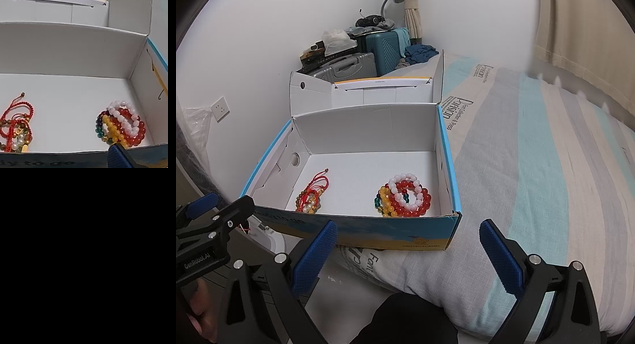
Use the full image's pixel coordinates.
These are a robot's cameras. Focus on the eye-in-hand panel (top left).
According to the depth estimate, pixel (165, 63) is 33.3 cm from the camera.
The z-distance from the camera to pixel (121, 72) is 44.4 cm.
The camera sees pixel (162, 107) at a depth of 34.0 cm.
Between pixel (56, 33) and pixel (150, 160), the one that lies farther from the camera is pixel (56, 33).
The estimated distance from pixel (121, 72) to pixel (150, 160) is 23.5 cm.
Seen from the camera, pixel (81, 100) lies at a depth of 38.0 cm.
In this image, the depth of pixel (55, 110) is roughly 34.7 cm.
